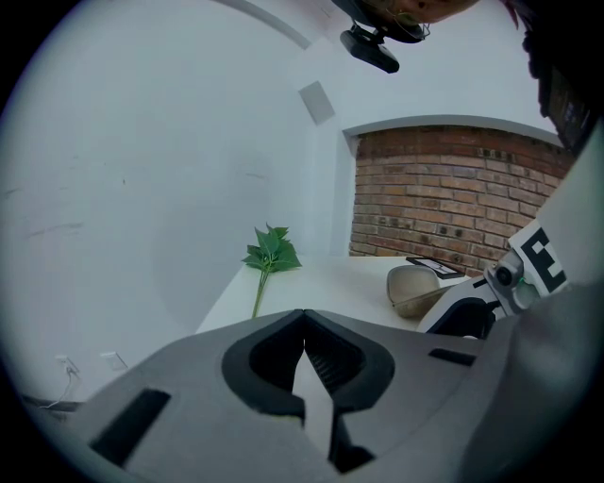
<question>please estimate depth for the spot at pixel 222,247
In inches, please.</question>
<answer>20.1 inches</answer>
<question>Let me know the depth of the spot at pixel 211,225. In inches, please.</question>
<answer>18.6 inches</answer>
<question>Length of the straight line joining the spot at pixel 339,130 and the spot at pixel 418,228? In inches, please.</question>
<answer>26.9 inches</answer>
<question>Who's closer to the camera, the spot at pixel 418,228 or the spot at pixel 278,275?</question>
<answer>the spot at pixel 278,275</answer>
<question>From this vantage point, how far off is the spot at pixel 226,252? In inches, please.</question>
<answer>20.8 inches</answer>
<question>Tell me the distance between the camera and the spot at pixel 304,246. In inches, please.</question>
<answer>33.1 inches</answer>
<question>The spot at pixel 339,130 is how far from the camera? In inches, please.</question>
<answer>26.3 inches</answer>
